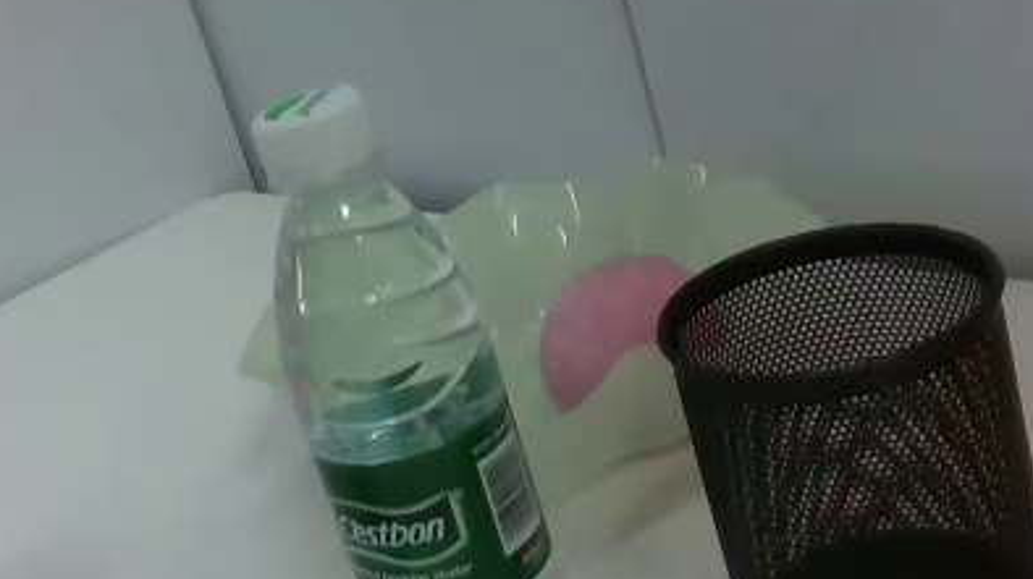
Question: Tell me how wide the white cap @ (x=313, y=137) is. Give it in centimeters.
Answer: 3.2 cm

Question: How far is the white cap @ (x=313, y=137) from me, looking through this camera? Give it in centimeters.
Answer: 41.5 cm

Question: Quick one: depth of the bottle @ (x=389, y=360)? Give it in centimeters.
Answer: 43.2 cm

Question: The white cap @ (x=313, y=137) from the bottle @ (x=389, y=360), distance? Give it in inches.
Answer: 2.6 in

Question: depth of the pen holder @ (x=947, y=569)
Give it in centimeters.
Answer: 38.0 cm

